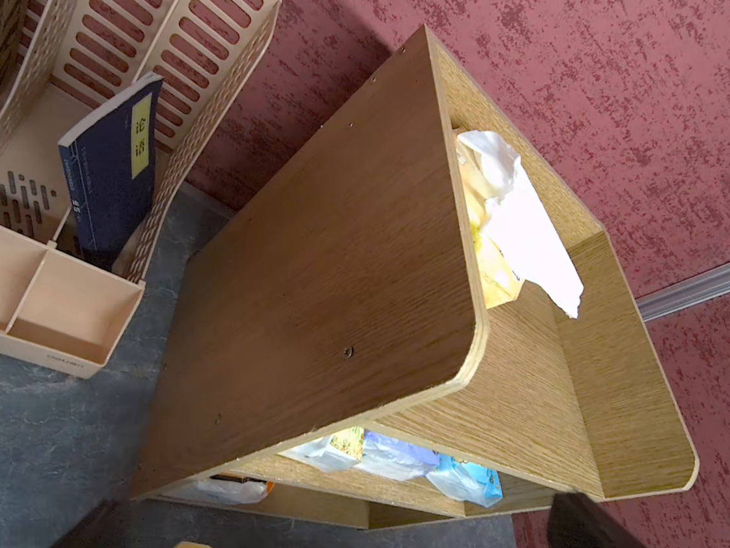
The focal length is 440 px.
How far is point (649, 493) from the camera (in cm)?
37.4
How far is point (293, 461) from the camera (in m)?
0.37
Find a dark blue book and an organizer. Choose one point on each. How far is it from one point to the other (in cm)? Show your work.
Dark blue book: at (107, 146), depth ≈ 39.9 cm
Organizer: at (336, 328), depth ≈ 26.9 cm
Gap across the image ≈ 25.2 cm
Depth gap = 39.9 - 26.9 = 13.0 cm
Distance = sqrt(gap across the image^2 + depth gap^2) = sqrt(25.2^2 + 13.0^2) = 28.4 cm
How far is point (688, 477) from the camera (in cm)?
35.8
